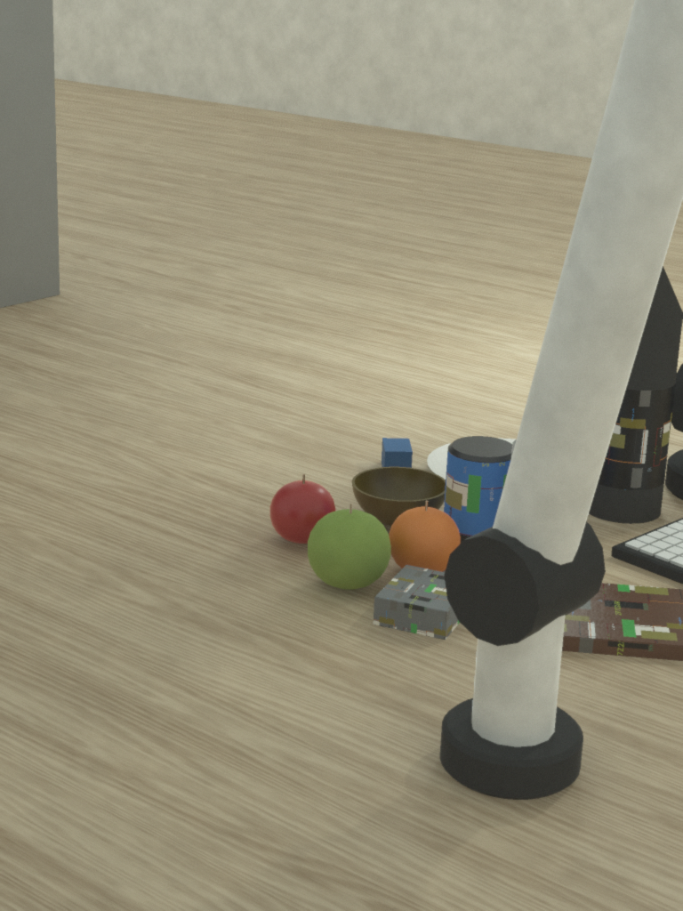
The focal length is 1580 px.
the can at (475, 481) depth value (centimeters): 162
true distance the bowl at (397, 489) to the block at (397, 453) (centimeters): 9
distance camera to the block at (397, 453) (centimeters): 186
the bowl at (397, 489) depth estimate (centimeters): 178
